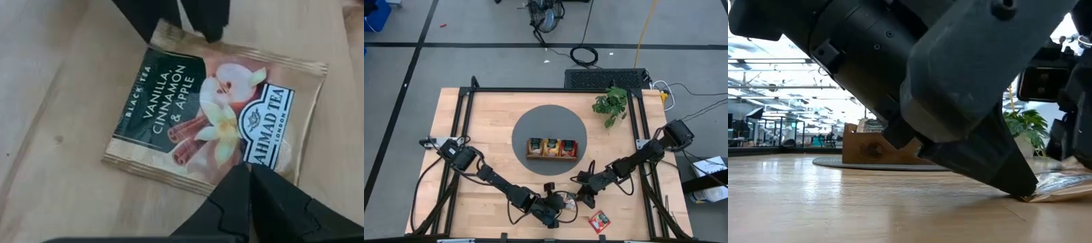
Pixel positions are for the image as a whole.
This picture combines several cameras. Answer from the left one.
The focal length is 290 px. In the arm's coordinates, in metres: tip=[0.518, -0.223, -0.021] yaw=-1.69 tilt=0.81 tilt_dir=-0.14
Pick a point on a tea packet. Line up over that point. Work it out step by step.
Tea packet: at (209, 110)
Spot straight below the gripper: (244, 175)
Error right in the image ≈ -0.014 m
Error up in the image ≈ 0.026 m
Image right, in the arm's axes = (cos(yaw), sin(yaw)) = (cos(-1.69), sin(-1.69)) = (-0.119, -0.993)
Image up, in the arm's axes = (-sin(yaw), cos(yaw)) = (0.993, -0.119)
Move = error right × image right + error up × image up = -0.014 × (-0.119, -0.993) + 0.026 × (0.993, -0.119) = (0.027, 0.011) m
New position = tip + move = (0.518, -0.223) + (0.027, 0.011) = (0.545, -0.212) m
Length of the move = √(0.027² + 0.011²) = 0.029 m
Lined up already (within 0.02 m)? 0.029 ≥ 0.02, so no
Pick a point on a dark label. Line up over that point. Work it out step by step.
Dark label: at (159, 92)
Spot straight below the gripper: (244, 175)
Error right in the image ≈ -0.036 m
Error up in the image ≈ 0.035 m
Image right, in the arm's axes = (cos(yaw), sin(yaw)) = (cos(-1.69), sin(-1.69)) = (-0.119, -0.993)
Image up, in the arm's axes = (-sin(yaw), cos(yaw)) = (0.993, -0.119)
Move = error right × image right + error up × image up = -0.036 × (-0.119, -0.993) + 0.035 × (0.993, -0.119) = (0.039, 0.032) m
New position = tip + move = (0.518, -0.223) + (0.039, 0.032) = (0.557, -0.191) m
Length of the move = √(0.039² + 0.032²) = 0.050 m
Lined up already (within 0.02 m)? 0.050 ≥ 0.02, so no
